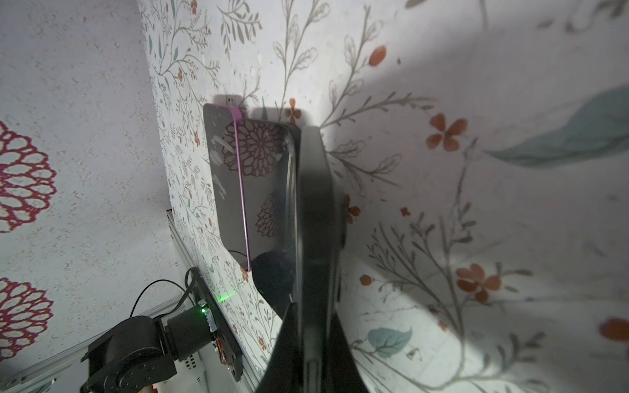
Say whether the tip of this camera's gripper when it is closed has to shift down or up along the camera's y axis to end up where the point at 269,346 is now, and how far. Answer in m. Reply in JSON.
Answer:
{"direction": "down", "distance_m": 0.105}

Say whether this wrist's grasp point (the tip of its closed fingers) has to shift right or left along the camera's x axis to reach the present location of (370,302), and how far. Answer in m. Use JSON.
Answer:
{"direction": "right", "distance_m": 0.031}

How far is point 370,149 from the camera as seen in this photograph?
9.7cm

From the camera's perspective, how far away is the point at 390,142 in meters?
0.090

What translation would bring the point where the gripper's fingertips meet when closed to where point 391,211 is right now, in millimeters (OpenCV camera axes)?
(35, -42, 1)

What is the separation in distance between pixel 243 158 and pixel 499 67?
0.493ft

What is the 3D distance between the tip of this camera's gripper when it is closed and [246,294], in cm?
18.9

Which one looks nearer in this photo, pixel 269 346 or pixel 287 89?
pixel 287 89

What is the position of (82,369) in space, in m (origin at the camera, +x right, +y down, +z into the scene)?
(-0.286, 0.209, 0.272)

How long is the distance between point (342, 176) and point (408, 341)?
7.9cm

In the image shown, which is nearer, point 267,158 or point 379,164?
point 379,164

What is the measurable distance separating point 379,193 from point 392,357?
3.17 inches

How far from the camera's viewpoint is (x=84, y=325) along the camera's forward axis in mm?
542

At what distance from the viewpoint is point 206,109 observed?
199 millimetres

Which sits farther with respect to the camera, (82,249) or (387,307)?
(82,249)

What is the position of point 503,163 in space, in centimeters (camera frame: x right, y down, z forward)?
(5.7, -0.8, 6.5)

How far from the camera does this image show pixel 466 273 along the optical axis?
0.259 feet

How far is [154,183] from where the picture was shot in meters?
0.532

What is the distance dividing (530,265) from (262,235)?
0.151m

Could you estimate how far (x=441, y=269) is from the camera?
0.085 meters

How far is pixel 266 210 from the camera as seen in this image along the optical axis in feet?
0.521

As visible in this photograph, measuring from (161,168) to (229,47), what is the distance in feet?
1.548

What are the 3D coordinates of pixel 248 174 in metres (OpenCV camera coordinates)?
(-0.049, -0.012, 0.168)

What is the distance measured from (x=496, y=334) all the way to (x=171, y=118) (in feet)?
1.387

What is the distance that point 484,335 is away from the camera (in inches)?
3.09

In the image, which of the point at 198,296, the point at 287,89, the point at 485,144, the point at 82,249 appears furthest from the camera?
the point at 82,249

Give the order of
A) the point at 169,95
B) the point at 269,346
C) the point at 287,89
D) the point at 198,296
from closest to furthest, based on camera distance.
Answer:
the point at 287,89
the point at 269,346
the point at 169,95
the point at 198,296
